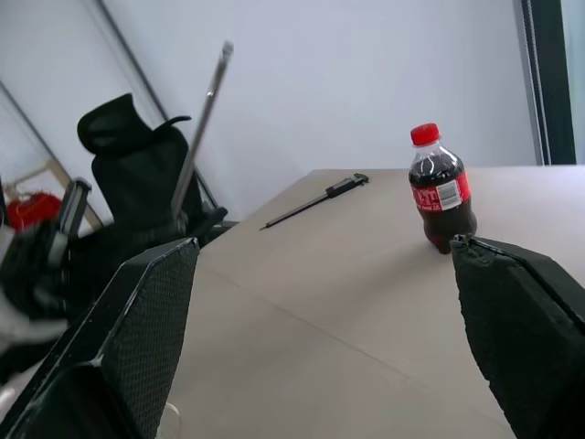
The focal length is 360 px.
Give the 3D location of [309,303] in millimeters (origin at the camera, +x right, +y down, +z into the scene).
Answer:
(26, 107, 459)

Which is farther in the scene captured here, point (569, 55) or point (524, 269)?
point (569, 55)

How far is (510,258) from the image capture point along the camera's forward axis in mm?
75

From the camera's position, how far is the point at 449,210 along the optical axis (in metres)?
0.39

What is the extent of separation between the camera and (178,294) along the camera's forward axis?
0.08 meters

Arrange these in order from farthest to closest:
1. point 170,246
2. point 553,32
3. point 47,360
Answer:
point 553,32, point 170,246, point 47,360

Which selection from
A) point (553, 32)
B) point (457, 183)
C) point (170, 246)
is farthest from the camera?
point (553, 32)

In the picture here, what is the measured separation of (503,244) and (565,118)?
74.4 cm

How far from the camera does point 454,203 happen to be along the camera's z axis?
0.39 m

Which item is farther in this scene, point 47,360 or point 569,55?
point 569,55

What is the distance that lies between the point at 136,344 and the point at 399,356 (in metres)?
0.32

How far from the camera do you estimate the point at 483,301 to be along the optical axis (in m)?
0.08

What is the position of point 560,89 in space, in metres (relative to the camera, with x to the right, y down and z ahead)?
(0.478, -0.228, 0.629)

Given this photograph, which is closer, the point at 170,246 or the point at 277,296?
the point at 170,246

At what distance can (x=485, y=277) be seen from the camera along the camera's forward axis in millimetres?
81

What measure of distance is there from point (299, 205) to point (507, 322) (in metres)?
0.69

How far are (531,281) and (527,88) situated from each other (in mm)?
783

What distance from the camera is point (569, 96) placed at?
62.7 cm

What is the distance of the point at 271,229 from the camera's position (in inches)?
28.41

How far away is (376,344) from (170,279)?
0.32m

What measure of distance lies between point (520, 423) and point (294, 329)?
1.222 ft

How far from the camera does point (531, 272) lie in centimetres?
7.0

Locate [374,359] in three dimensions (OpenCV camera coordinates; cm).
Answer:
(8.2, 13.5, 34.4)
